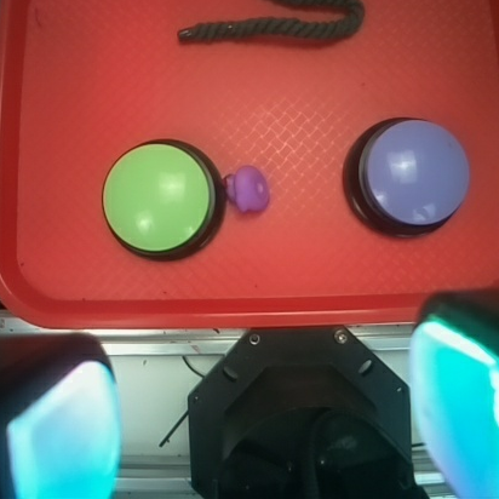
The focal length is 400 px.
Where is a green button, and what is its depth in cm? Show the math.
Location: (162, 200)
Endpoints: (118, 236), (195, 159)
Size in pixels = √((195 − 118)² + (236 − 159)²) = 109 px
Real size ≈ 7.1 cm
Depth = focal length × real size / size in pixels = 400 × 7.1 / 109 = 26.1 cm
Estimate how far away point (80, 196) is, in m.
0.29
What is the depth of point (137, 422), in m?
0.28
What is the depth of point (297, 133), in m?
0.30
